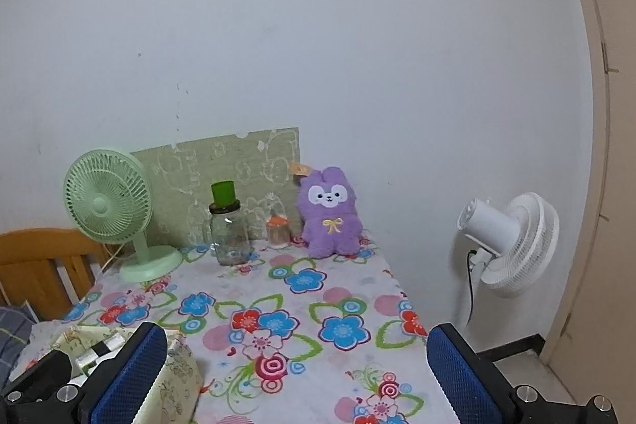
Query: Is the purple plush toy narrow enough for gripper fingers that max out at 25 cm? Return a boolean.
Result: True
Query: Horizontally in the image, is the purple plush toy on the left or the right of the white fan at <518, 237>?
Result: Left
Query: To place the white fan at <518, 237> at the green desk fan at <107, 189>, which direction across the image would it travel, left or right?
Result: Left
